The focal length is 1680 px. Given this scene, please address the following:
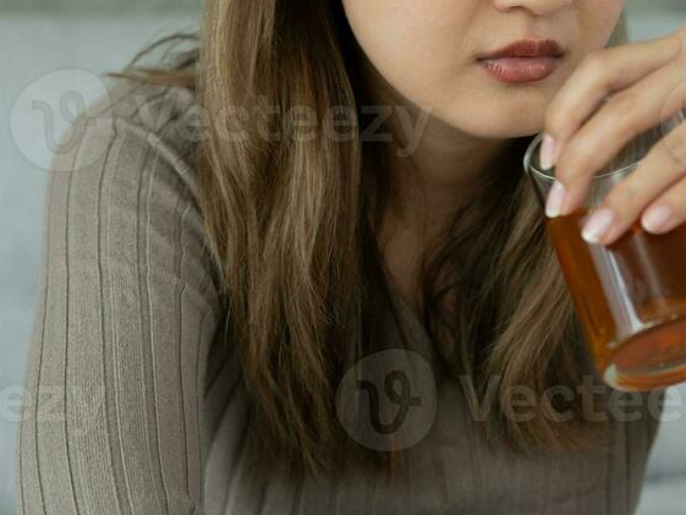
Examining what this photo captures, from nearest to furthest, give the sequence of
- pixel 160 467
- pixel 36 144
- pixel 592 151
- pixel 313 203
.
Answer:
pixel 592 151 < pixel 160 467 < pixel 313 203 < pixel 36 144

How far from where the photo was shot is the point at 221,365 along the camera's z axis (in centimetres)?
119

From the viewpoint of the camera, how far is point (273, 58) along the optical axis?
121cm

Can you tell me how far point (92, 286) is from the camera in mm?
1025

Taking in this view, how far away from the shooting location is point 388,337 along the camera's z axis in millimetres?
1224

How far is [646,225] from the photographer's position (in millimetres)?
745

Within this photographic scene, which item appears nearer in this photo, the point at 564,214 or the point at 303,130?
the point at 564,214

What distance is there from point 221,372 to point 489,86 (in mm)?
293

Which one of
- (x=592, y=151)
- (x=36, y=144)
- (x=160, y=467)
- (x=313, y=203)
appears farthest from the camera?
(x=36, y=144)

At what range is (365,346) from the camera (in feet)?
3.96

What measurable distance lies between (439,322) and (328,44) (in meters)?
0.22

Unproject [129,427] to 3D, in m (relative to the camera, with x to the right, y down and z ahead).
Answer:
(-0.12, 0.10, 0.97)

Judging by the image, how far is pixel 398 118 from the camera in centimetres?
125

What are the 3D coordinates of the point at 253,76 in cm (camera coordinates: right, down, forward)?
(-6, -13, 119)

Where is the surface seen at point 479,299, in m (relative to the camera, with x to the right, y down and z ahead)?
(0.10, 0.03, 1.24)

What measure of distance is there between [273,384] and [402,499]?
5.6 inches

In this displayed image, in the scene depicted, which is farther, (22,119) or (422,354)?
(22,119)

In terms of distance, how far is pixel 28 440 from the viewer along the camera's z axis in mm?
976

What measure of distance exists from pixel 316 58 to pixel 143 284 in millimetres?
277

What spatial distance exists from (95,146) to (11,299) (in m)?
0.98

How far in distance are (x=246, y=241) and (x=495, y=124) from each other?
7.3 inches

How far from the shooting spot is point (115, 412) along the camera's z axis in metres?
0.97

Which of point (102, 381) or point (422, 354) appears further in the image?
point (422, 354)
